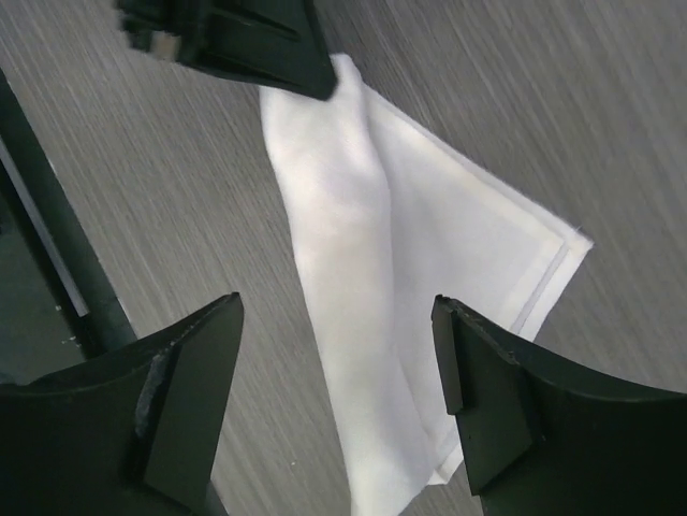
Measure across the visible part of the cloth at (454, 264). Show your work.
Actual span ≈ 15.1 cm
Endpoints: (305, 299), (579, 235)
Span in the image = √((579 - 305)² + (299 - 235)²) = 281 px
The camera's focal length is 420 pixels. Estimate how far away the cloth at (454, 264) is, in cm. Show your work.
Distance = focal length · actual span / span in the image = 420 · 15.1 / 281 = 22.6 cm
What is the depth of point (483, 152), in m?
0.228
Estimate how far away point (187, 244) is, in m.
0.263
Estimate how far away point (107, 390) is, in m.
0.068
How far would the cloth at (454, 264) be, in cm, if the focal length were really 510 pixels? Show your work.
Distance = focal length · actual span / span in the image = 510 · 15.1 / 281 = 27.4 cm
